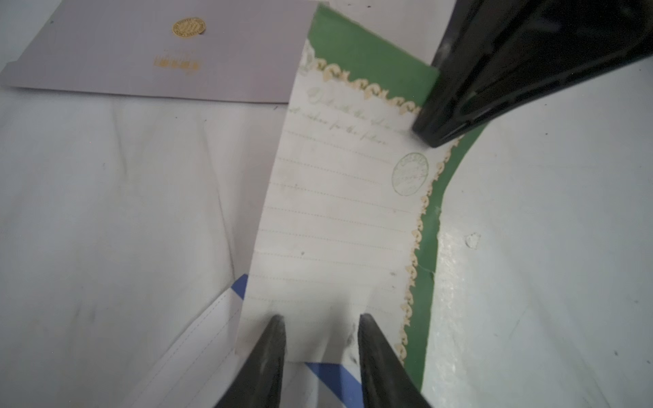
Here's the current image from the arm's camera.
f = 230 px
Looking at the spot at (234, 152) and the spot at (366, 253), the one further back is the spot at (234, 152).
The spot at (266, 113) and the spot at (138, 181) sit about 9 centimeters from each other.
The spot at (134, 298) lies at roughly 11 centimeters from the camera.
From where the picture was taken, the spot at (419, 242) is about 12 centimeters away.
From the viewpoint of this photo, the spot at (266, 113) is 16 centimeters away.
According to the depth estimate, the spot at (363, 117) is 8 centimeters from the camera.
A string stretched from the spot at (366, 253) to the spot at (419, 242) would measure 3 centimeters.
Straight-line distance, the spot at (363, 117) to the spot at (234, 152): 9 centimeters.
